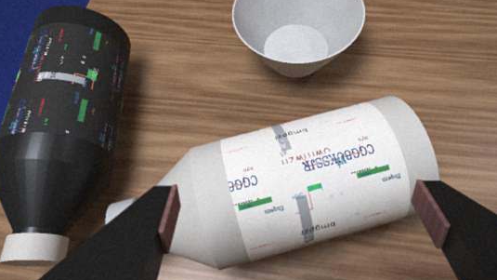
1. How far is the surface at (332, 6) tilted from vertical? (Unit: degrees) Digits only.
26
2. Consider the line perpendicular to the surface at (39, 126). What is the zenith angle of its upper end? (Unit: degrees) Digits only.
13
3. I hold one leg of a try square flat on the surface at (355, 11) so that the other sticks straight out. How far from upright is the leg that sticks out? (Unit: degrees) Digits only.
67
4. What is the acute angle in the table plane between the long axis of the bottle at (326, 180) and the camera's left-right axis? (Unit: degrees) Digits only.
14
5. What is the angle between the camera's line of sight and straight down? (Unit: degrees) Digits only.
25
